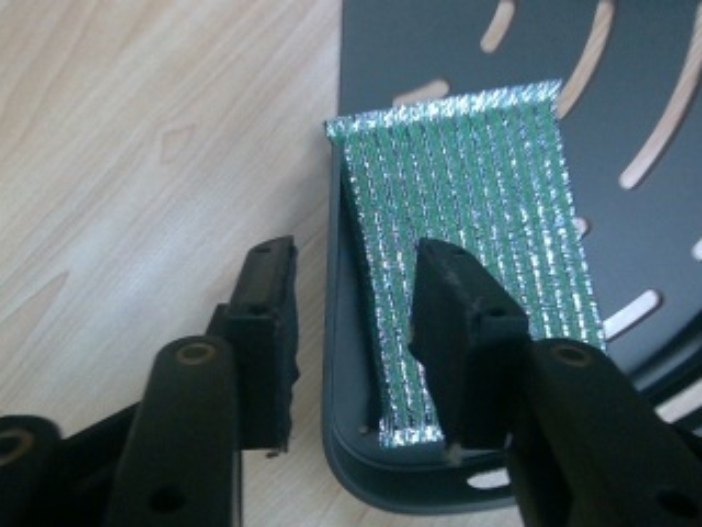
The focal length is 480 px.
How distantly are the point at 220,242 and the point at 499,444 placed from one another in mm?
145

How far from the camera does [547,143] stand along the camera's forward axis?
7.67 inches

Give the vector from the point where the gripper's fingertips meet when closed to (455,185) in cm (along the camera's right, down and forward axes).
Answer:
(4.0, -3.7, 8.0)

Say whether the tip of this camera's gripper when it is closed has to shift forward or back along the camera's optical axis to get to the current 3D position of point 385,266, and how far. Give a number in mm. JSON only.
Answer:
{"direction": "forward", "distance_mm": 78}

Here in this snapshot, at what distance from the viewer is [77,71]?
201mm

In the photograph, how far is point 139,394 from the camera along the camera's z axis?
0.19 m

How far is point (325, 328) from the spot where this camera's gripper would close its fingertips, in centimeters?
8.1

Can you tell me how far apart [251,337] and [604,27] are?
0.21 meters

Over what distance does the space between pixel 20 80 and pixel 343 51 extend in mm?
146

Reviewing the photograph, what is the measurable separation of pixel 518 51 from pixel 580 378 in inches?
6.96

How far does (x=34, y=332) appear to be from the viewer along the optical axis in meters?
0.19

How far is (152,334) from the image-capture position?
0.19 meters

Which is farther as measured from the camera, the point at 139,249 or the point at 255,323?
the point at 139,249

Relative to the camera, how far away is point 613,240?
0.20 m

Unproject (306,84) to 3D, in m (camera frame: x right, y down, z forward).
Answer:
(-0.020, -0.077, 0.204)

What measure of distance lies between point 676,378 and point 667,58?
5.14 inches

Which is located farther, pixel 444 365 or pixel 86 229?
pixel 86 229

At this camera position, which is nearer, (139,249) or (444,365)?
(444,365)

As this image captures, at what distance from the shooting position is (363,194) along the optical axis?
192 mm

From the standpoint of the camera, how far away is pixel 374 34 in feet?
0.67

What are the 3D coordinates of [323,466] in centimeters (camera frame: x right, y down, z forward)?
(-1.1, 8.3, 19.3)

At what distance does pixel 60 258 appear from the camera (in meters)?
0.20

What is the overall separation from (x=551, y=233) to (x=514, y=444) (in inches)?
5.27

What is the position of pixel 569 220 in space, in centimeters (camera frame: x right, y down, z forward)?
(8.5, -1.7, 19.4)

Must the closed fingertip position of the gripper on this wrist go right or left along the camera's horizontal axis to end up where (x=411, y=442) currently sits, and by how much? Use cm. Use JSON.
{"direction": "right", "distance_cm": 2.2}
